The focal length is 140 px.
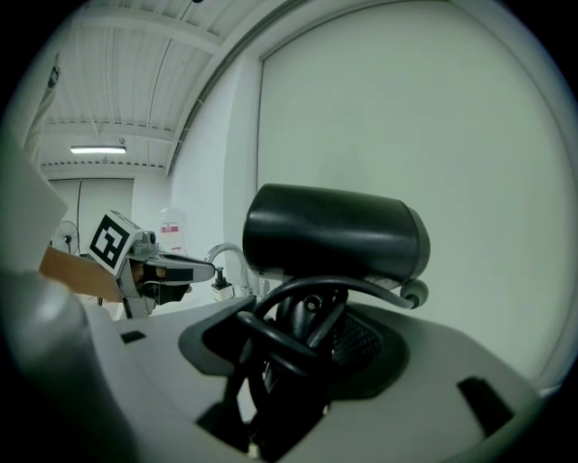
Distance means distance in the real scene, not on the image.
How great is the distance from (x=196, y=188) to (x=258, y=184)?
659 mm

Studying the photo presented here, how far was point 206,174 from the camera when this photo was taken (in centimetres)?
80.9

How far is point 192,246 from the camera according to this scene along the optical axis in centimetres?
107.5

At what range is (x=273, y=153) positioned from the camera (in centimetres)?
64.5

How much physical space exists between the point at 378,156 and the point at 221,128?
88.6cm

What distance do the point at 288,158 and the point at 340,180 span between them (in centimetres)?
27.7

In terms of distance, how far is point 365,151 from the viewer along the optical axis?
38.2 cm

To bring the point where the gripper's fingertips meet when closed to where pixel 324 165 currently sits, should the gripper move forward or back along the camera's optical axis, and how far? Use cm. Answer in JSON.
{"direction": "forward", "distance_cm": 37.1}

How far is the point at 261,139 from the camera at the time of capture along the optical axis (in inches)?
27.69

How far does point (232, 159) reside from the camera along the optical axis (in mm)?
659

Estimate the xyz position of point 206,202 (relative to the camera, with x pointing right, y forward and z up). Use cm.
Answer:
(-54.8, 79.3, 19.0)

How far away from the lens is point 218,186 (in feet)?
2.20

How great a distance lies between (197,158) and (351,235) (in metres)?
1.44

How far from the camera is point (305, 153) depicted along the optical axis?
526 millimetres

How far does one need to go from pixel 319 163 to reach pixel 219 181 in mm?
528

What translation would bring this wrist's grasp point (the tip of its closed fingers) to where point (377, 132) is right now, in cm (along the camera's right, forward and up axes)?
(29.4, 24.3, 38.2)

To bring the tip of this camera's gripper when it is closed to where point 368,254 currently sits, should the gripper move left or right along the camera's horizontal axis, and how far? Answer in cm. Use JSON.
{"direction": "right", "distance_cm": 5.7}

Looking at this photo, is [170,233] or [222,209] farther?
[170,233]

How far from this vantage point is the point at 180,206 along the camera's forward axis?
4.868 feet

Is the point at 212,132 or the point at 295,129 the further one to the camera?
the point at 212,132

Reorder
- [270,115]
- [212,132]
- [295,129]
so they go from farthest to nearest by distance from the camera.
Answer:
[212,132]
[270,115]
[295,129]

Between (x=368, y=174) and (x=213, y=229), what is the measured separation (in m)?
0.78

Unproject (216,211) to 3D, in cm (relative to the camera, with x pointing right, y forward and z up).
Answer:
(-40.6, 68.5, 11.0)

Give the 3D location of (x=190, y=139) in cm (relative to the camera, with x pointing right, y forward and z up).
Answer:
(-134.8, 137.3, 122.7)

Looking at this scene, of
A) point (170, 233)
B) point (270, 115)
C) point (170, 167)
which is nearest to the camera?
point (270, 115)

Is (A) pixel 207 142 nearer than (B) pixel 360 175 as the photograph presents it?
No

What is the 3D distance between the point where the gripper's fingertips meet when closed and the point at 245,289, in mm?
372
